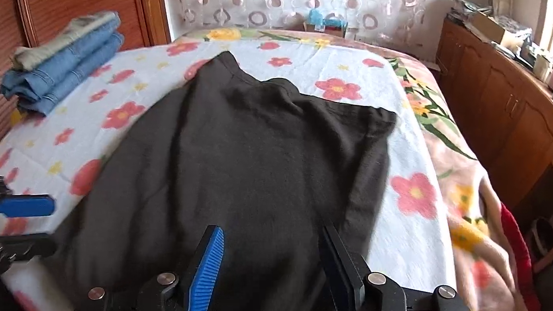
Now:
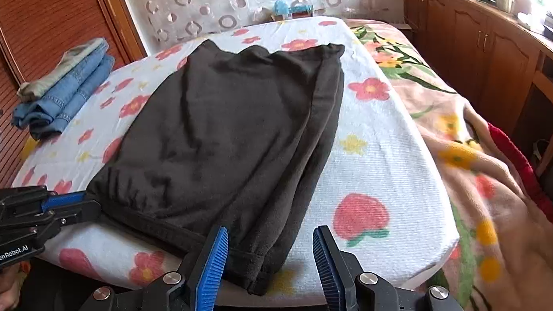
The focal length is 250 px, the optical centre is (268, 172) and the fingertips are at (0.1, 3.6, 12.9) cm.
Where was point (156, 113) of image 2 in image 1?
[138, 153]
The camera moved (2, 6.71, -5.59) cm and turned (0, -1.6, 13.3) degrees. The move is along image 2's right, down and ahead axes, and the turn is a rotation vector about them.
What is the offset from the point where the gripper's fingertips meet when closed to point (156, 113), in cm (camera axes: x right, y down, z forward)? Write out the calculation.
Match in image 1: (138, 153)
Lens distortion: too large to triangulate
Depth ≈ 23.7 cm
Right of the camera ≈ -11.8 cm
Down from the camera ≈ -6.1 cm
From the fingertips = (right, down, depth) − fingertips = (-11.8, -6.1, 23.7) − (0.1, 3.6, 12.9) = (-11.9, -9.7, 10.8) cm
Between the fingers? no
